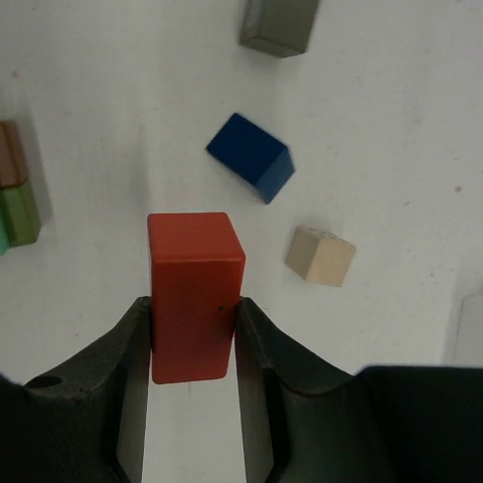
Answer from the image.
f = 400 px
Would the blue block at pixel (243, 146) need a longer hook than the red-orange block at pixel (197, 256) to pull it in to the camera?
yes
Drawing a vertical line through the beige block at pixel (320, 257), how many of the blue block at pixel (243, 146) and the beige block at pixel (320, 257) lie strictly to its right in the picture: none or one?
none
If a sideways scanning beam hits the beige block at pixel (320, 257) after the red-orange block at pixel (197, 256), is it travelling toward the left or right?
right
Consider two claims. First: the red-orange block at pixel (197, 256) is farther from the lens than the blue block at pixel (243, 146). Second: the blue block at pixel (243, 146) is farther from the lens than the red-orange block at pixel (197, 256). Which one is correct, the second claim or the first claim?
the second claim
